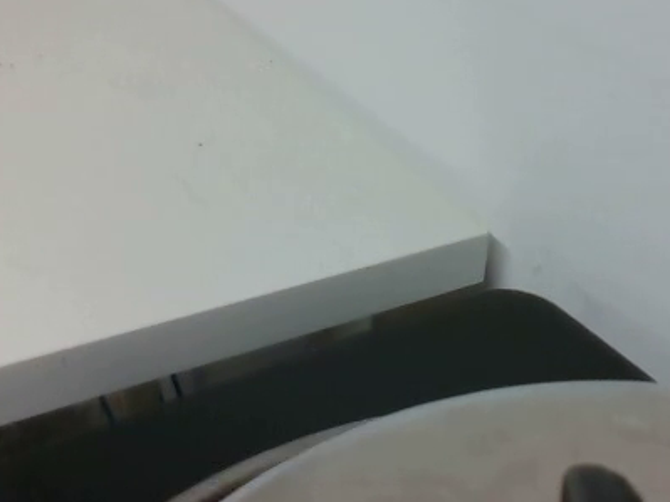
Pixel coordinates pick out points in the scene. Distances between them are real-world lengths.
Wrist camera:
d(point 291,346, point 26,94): 303 mm
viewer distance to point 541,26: 501 mm
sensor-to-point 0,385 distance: 486 mm
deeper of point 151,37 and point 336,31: point 151,37
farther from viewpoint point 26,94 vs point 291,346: point 26,94
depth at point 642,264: 478 mm
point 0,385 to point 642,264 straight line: 307 mm
